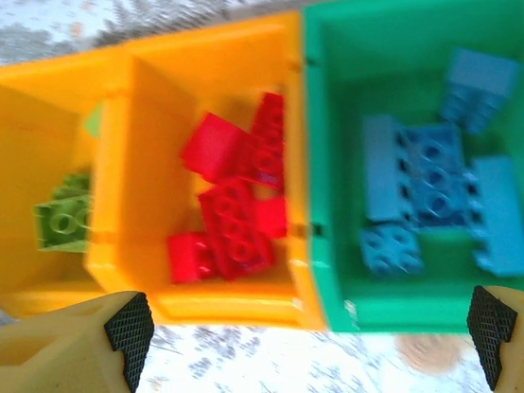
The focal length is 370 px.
Is the green container at pixel (416,24) on the right-hand or left-hand side of the lime lego at pixel (66,217) in this picture?
Answer: right
up or down in the image to move the gripper toward the green container at pixel (416,24)?
Answer: up
Compared with the lime lego at pixel (66,217), is the green container at pixel (416,24) down or up in the picture?
Answer: up
